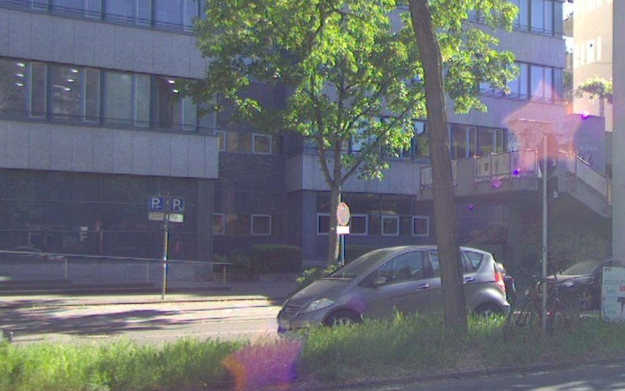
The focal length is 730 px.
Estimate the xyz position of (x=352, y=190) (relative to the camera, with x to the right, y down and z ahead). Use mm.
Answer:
(2082, -226, 37419)

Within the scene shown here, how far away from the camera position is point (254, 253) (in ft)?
99.9

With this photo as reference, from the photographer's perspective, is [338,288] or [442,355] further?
[338,288]

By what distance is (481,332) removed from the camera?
9628 millimetres

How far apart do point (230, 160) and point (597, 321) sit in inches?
1089

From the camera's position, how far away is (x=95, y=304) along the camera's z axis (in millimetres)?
20558

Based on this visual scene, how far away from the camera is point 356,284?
11.3 meters

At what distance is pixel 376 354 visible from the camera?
871 cm

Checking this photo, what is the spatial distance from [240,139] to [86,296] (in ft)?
61.0

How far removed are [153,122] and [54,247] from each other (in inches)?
266

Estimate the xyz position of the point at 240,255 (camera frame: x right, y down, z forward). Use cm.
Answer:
(-292, 246, 3221)

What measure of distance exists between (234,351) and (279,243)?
22.0 metres

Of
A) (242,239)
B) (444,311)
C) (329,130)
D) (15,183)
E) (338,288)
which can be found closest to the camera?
(444,311)

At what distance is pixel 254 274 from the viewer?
30.5 meters

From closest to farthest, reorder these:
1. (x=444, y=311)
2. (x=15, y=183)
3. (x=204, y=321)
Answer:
1. (x=444, y=311)
2. (x=204, y=321)
3. (x=15, y=183)

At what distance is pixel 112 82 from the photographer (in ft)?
96.8

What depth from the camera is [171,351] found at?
8.20 meters

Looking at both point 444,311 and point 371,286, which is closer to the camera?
point 444,311

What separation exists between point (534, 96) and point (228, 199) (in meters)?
17.8

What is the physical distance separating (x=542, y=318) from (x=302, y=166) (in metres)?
26.0

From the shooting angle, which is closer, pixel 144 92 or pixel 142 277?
pixel 142 277

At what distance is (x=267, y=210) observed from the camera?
37.2m

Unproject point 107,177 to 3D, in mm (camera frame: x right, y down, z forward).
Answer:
(-7438, -609, 29238)
